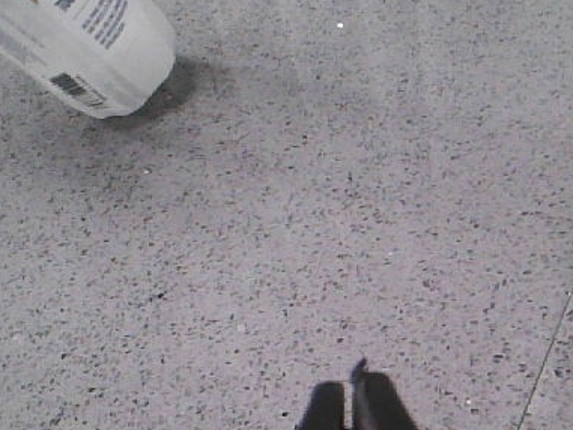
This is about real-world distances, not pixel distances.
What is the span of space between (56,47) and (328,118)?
140 millimetres

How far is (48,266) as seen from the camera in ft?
1.192

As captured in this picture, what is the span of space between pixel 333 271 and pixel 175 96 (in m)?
0.173

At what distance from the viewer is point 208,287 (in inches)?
13.10

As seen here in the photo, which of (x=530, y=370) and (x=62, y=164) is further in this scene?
(x=62, y=164)

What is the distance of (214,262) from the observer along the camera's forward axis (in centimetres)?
34.3

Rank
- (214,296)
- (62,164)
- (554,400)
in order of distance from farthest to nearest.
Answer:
(62,164), (214,296), (554,400)

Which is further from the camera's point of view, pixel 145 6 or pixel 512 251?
pixel 145 6

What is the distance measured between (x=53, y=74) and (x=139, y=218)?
87 millimetres

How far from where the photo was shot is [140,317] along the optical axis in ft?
1.079

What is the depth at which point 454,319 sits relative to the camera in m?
0.294

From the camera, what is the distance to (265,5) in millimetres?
497

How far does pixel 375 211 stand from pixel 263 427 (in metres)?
0.117

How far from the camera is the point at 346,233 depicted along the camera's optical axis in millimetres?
339

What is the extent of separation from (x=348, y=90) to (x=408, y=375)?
0.616 ft

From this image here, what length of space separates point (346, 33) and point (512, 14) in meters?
0.099

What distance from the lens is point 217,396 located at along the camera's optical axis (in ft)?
0.959

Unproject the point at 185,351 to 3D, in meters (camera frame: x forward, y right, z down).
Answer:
(0.311, -0.042, 0.057)

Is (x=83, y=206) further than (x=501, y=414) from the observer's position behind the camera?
Yes

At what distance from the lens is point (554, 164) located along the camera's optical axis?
1.125ft

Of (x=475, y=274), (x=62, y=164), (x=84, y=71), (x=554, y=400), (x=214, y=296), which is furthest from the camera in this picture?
(x=62, y=164)

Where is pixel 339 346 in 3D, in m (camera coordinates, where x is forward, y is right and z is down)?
(0.297, 0.021, 0.053)

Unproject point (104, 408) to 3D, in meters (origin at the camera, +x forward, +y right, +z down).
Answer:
(0.300, -0.072, 0.077)
